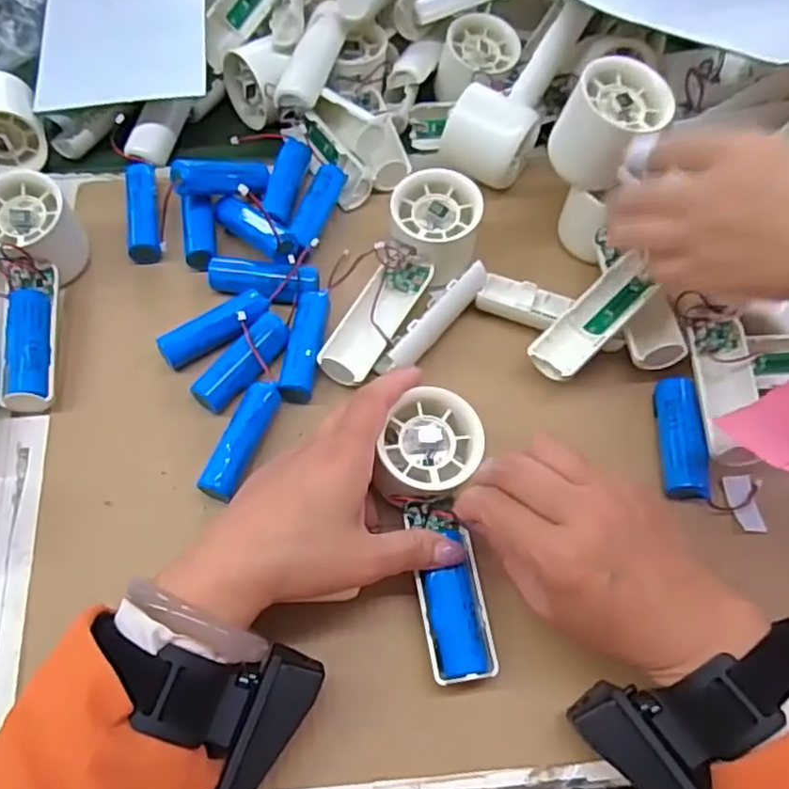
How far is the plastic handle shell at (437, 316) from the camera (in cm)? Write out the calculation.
Endpoints: (484, 266), (380, 374)
Real span ≈ 9.5 cm
Span in the image = √((484 - 380)² + (374 - 266)²) = 150 px
Focal length ≈ 670 px
Depth = focal length × real span / span in the image = 670 × 9.5 / 150 = 42.4 cm
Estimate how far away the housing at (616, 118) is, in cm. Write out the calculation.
Endpoints: (652, 68), (557, 174)
Real span ≈ 8.8 cm
Span in the image = √((652 - 557)² + (174 - 68)²) = 142 px
Depth = focal length × real span / span in the image = 670 × 8.8 / 142 = 41.5 cm
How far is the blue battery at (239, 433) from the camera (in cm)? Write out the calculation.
Endpoints: (271, 381), (210, 497)
Real span ≈ 7.7 cm
Span in the image = √((271 - 210)² + (497 - 381)²) = 131 px
Depth = focal length × real span / span in the image = 670 × 7.7 / 131 = 39.4 cm
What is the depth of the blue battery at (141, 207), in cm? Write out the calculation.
Endpoints: (139, 162), (145, 264)
Real span ≈ 7.2 cm
Span in the image = √((145 - 139)² + (264 - 162)²) = 102 px
Depth = focal length × real span / span in the image = 670 × 7.2 / 102 = 47.3 cm
